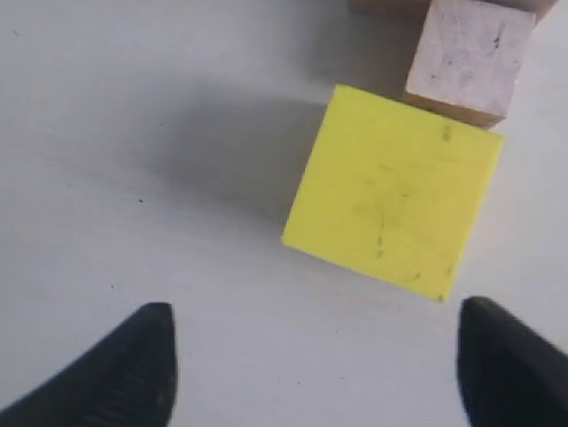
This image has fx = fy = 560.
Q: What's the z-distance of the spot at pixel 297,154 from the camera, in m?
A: About 0.26 m
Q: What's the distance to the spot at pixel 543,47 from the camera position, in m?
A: About 0.24 m
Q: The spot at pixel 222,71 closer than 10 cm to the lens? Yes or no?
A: No
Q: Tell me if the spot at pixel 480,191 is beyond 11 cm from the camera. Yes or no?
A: Yes
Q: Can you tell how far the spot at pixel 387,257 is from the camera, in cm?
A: About 19 cm
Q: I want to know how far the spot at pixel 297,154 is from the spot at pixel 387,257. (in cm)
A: About 8 cm
